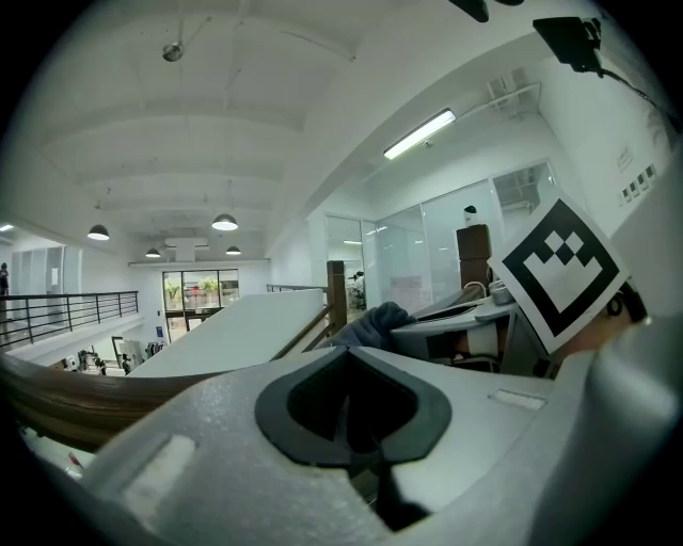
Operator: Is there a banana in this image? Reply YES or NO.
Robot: NO
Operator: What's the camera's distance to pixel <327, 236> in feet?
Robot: 9.6 feet
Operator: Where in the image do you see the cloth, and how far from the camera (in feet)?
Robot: <375, 321>, 0.6 feet
